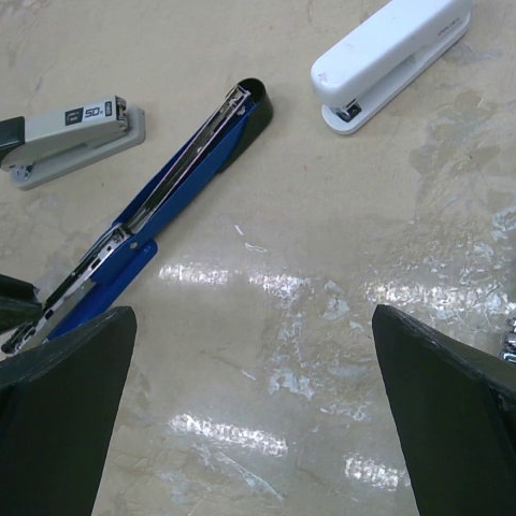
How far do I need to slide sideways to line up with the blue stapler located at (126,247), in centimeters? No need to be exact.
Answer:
9 centimeters left
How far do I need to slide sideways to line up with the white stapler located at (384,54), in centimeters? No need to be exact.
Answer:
7 centimeters right
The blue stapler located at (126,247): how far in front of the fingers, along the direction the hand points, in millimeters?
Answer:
about 123 millimeters
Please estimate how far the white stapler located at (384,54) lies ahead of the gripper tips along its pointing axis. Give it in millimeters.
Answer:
about 158 millimeters
